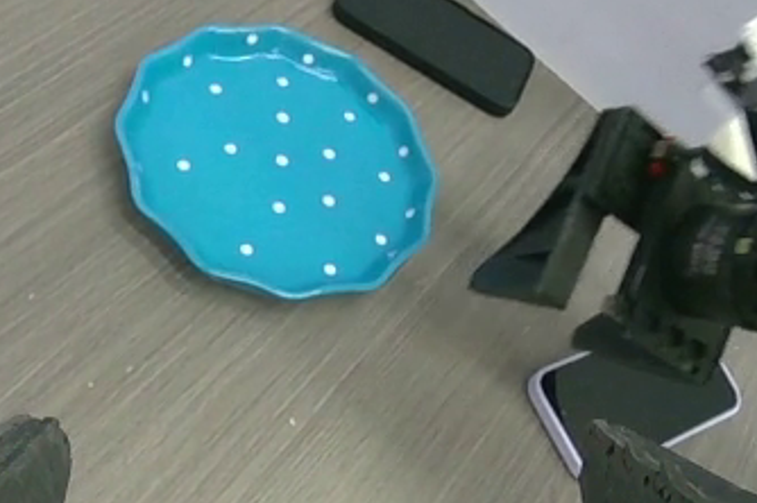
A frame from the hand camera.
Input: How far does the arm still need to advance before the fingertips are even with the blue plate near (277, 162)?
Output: around 34.7 centimetres
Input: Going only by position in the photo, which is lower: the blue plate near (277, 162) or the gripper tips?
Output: the gripper tips
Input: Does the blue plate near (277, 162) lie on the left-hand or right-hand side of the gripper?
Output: left
